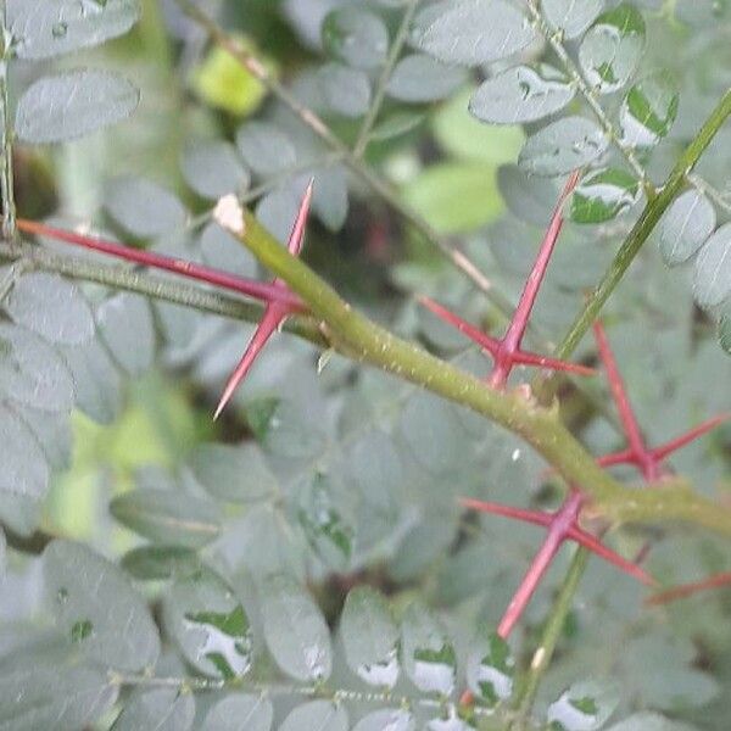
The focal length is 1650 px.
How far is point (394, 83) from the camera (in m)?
0.359
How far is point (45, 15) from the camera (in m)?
0.268
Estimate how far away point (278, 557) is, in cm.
37.5
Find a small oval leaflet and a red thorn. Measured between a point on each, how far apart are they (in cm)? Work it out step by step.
Small oval leaflet: at (98, 607), depth: about 28.0 cm
Red thorn: at (166, 264), depth: about 25.0 cm
Gap across the image: about 5.8 cm
Depth gap = 28.0 - 25.0 = 3.0 cm
Straight-line distance = sqrt(gap across the image^2 + depth gap^2) = sqrt(5.8^2 + 3.0^2) = 6.5 cm
